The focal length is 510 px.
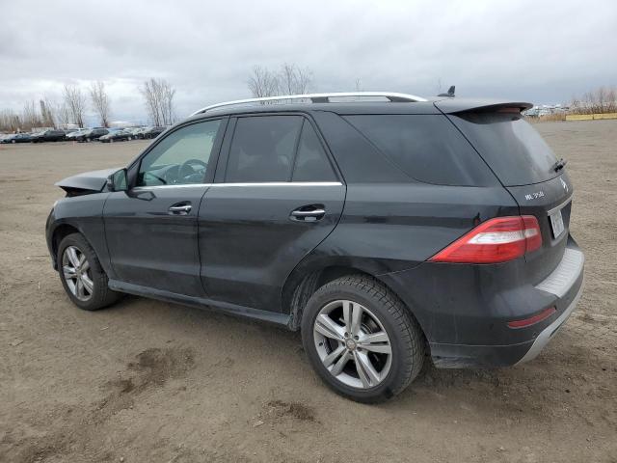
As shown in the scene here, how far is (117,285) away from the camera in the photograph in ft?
14.4

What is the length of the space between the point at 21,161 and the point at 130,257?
1026 inches

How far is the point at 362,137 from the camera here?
9.94 feet

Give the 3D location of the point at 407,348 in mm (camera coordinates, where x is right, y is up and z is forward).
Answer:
(545, -646, 2816)

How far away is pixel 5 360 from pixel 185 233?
170 cm

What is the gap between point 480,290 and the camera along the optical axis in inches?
102

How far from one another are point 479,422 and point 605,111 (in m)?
64.8

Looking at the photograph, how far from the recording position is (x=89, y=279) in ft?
15.3

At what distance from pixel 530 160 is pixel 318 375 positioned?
184cm

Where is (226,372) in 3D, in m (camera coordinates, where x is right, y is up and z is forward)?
(-0.57, -0.98, 3.55)

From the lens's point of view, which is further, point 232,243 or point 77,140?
point 77,140

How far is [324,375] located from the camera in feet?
10.6

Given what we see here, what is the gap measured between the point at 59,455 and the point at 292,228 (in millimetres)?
1790

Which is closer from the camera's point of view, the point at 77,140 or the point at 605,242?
the point at 605,242

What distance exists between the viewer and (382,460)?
2619 millimetres

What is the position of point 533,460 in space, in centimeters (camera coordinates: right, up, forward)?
(113, -115, 257)

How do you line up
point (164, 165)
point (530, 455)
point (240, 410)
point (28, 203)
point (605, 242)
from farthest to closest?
point (28, 203) → point (605, 242) → point (164, 165) → point (240, 410) → point (530, 455)

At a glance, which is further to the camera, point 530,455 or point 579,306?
point 579,306

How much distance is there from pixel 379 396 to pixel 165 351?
1.76 m

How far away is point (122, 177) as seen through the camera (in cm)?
425

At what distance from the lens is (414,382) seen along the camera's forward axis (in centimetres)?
336

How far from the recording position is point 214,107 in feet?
13.1

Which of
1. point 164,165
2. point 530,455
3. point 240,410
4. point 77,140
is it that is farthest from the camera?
point 77,140
